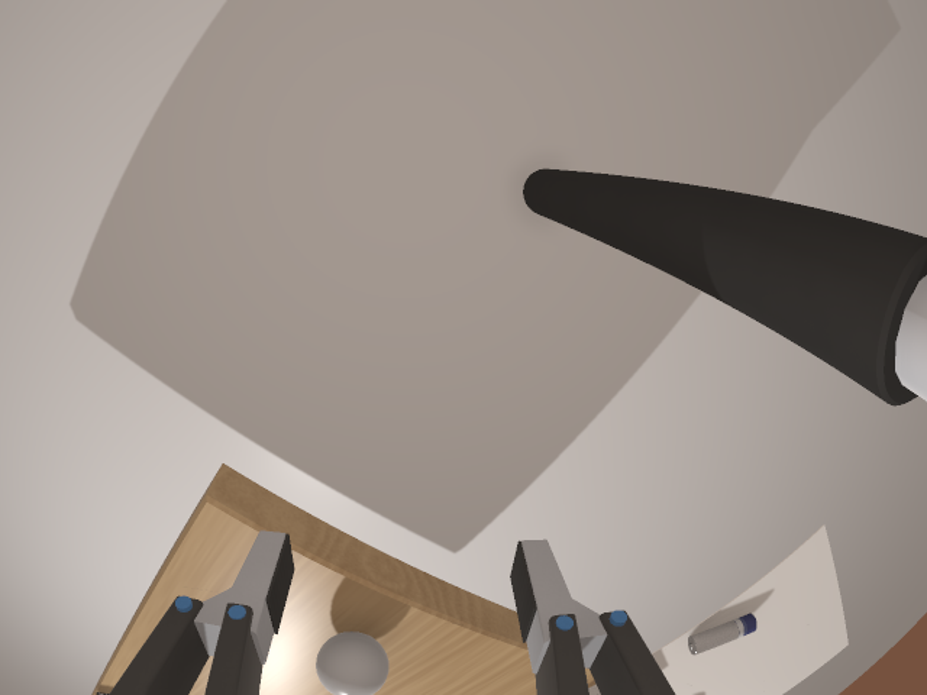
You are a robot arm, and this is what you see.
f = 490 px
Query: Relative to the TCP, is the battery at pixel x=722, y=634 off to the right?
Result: yes
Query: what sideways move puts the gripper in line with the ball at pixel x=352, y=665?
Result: 2.5 centimeters to the left
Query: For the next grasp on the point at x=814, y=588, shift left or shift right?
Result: right
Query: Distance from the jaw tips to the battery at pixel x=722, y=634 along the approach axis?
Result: approximately 4.7 centimeters
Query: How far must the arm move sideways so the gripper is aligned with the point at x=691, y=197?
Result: 23.1 centimeters to the right
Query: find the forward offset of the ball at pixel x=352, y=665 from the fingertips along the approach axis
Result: approximately 2.4 centimeters
